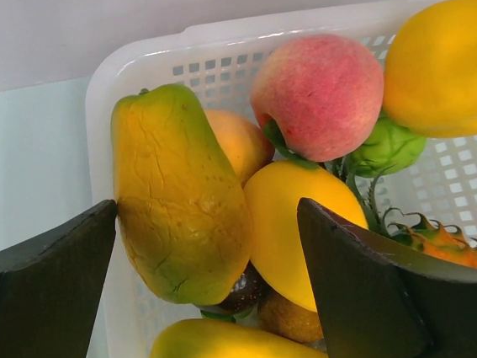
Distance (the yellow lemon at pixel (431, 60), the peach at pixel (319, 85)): 6.4cm
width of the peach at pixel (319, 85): 6.8cm
